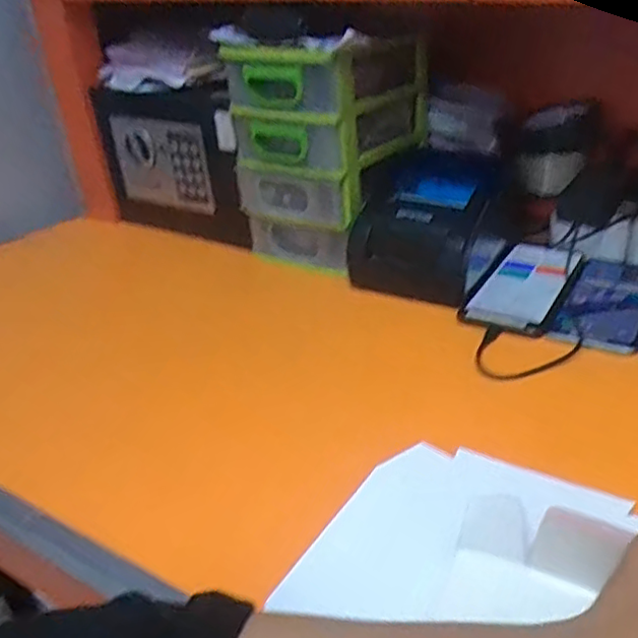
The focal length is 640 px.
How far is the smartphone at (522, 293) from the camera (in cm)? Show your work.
Edge pixels: (461, 318), (582, 255)
Actual size across the line of sight ≈ 13.1 cm
Size in the image = √((582 − 461)² + (318 − 255)²) = 136 px
Depth = focal length × actual size ÷ size in the image = 640 × 13.1 ÷ 136 = 61.6 cm
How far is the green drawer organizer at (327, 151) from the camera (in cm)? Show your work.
Edge pixels: (342, 47), (342, 273)
Actual size across the line of sight ≈ 24.4 cm
Size in the image = 273 − 47 = 226 px
Depth = focal length × actual size ÷ size in the image = 640 × 24.4 ÷ 226 = 69.1 cm
